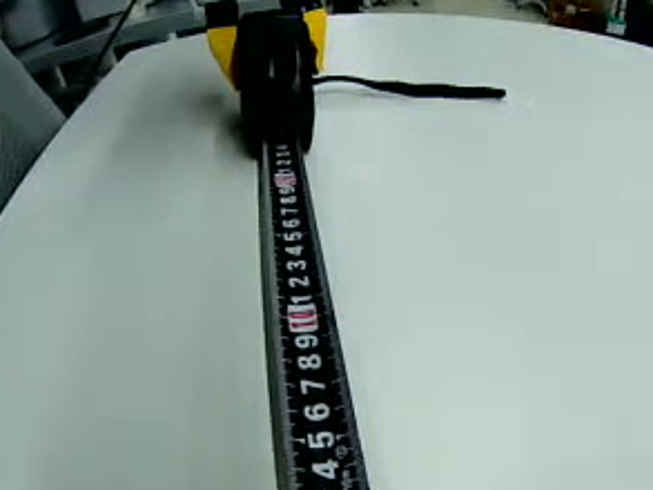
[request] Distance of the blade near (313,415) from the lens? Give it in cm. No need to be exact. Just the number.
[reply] 14
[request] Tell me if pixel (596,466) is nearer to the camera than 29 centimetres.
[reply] yes
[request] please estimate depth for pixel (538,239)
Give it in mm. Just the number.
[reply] 218
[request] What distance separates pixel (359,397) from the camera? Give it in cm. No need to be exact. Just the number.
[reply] 15
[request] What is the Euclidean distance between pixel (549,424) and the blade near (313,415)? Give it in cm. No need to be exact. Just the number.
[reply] 8
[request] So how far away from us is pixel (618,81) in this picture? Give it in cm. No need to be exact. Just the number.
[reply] 45
